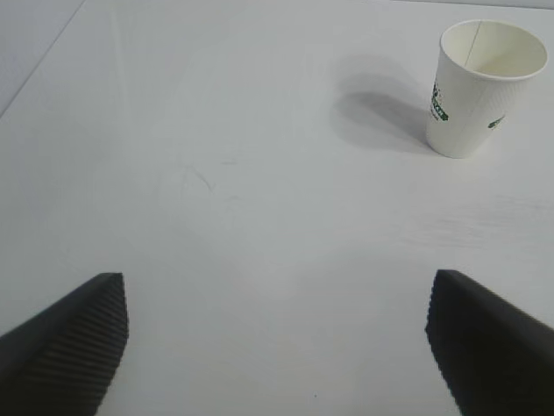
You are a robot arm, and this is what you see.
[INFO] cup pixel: (481,84)
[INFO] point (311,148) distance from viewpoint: 49.1 cm
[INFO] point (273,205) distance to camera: 44.8 cm
